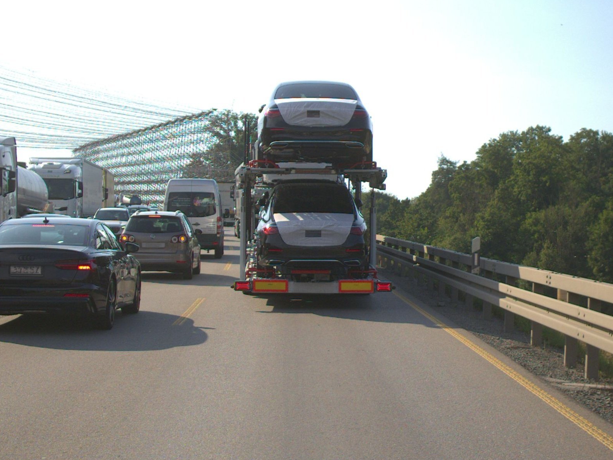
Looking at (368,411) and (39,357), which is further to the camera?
(39,357)

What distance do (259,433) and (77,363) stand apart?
180 inches

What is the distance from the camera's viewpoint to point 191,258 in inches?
1185

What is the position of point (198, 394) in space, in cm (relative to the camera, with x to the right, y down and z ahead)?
(-91, 138, 1119)

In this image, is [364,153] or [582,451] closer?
[582,451]

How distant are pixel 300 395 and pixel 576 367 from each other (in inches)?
164

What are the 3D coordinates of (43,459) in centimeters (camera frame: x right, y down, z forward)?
(-163, 141, 823)

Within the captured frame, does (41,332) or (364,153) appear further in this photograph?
(364,153)

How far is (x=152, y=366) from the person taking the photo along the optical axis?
43.4 ft

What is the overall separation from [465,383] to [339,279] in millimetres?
10525

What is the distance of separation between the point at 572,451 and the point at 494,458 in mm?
580

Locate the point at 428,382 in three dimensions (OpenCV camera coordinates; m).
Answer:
(1.12, 1.39, 12.16)

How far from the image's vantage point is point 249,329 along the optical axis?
1761 centimetres

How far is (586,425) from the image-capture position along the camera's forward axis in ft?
32.1

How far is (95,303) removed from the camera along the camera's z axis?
16.1 meters

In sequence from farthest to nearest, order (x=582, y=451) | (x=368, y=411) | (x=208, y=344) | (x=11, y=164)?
(x=11, y=164)
(x=208, y=344)
(x=368, y=411)
(x=582, y=451)

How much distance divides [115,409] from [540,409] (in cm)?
336

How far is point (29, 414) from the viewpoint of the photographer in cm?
1012

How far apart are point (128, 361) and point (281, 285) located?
24.2 feet

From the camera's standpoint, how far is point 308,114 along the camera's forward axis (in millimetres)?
20717

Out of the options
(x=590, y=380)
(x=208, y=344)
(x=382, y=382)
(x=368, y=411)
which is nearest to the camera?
(x=368, y=411)

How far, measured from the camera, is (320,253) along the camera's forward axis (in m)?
20.8

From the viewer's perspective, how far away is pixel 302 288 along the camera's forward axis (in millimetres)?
20950
